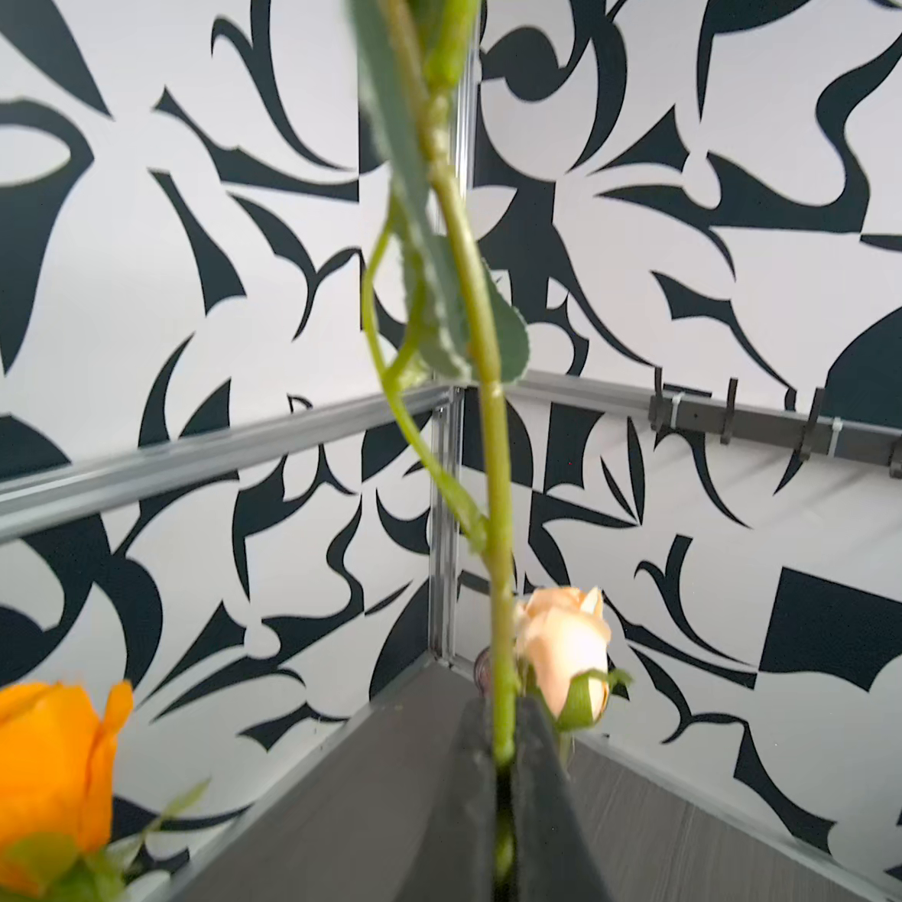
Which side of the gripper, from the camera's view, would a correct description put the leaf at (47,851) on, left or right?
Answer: left
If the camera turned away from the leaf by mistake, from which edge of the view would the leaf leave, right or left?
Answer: left
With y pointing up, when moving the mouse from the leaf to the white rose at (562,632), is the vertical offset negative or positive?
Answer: positive
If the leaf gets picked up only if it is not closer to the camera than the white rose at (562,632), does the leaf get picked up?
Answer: no
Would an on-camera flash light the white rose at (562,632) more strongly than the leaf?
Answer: no
